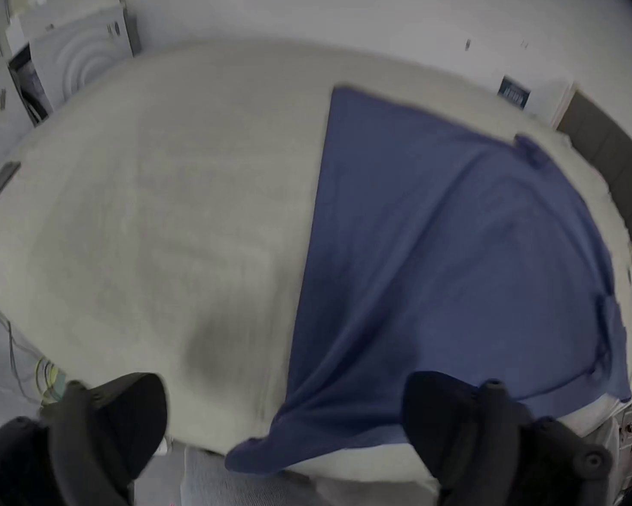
Which lies at the greater depth: the spot at (478, 367) or the spot at (261, 430)?
the spot at (478, 367)
Which lies at the greater depth: the spot at (426, 105) or the spot at (222, 354)?
the spot at (426, 105)
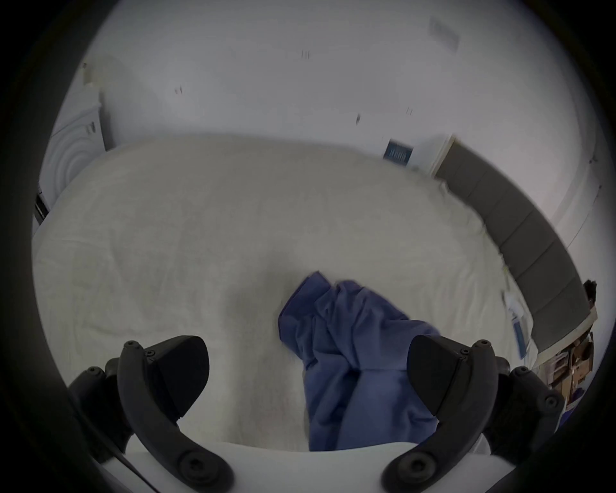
Which lies at the greater depth: the spot at (235, 288) or the spot at (274, 222)?
the spot at (274, 222)
Which lies at the greater depth: the spot at (466, 225) or the spot at (354, 131)?
the spot at (354, 131)
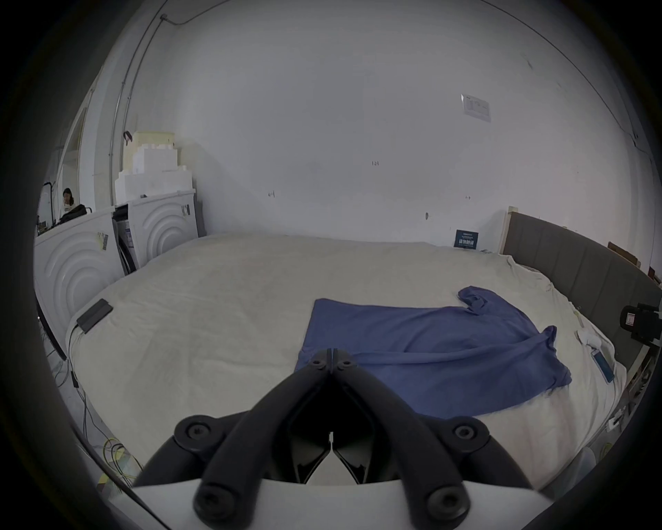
Which lies at the greater depth: the spot at (178, 378) or the spot at (303, 110)?
the spot at (303, 110)
Which lies at the greater depth: the spot at (218, 286) or the spot at (324, 253)?
the spot at (324, 253)
